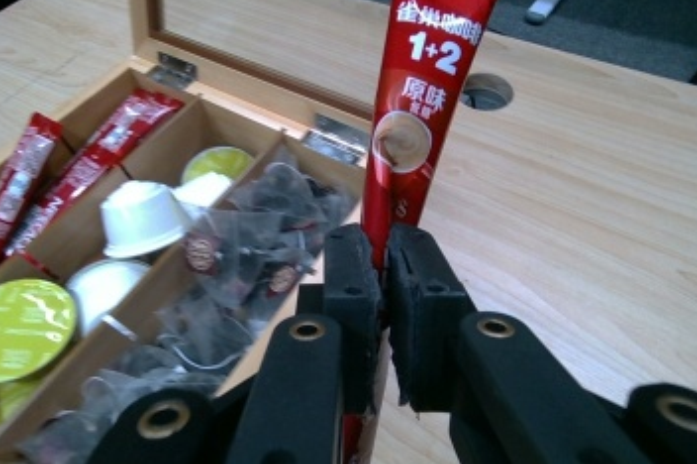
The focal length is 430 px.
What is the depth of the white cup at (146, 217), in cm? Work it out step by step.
True size: about 4.4 cm
Edge pixels: (104, 220), (187, 215)
Size in the image = sqrt((187 - 104)^2 + (220 - 215)^2) = 83 px
Distance from the camera = focal length * true size / size in the image = 430 * 4.4 / 83 = 22.8 cm
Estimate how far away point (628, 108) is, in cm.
35.0
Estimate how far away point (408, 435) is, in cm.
23.1
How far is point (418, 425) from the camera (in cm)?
23.3
